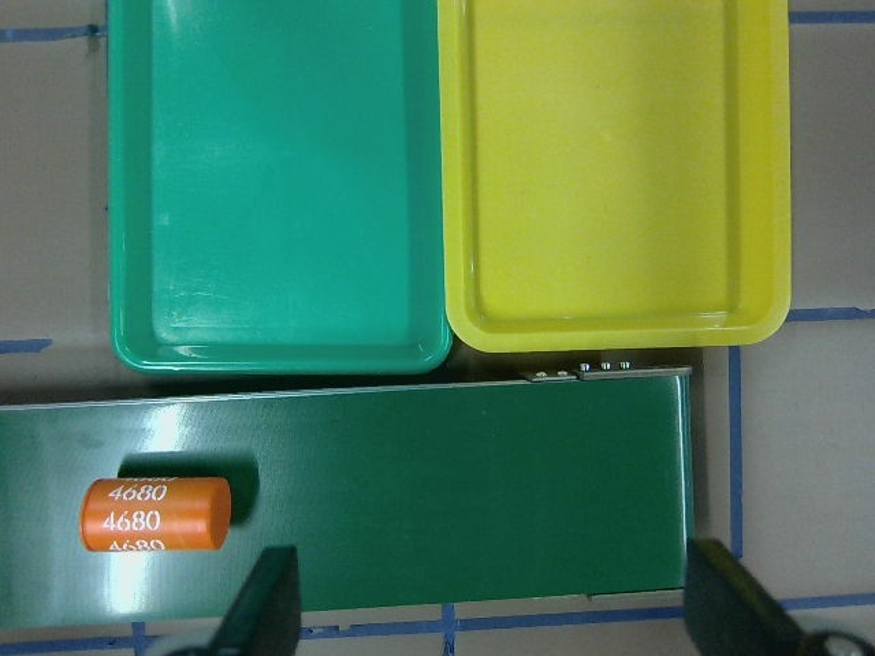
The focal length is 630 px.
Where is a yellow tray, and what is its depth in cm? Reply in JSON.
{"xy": [618, 129], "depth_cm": 50.4}
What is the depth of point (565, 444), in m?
0.440
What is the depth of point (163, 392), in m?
0.497
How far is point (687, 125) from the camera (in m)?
0.506
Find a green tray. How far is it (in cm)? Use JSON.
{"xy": [275, 123], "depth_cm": 49.1}
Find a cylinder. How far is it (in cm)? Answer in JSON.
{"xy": [129, 513], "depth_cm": 40.6}
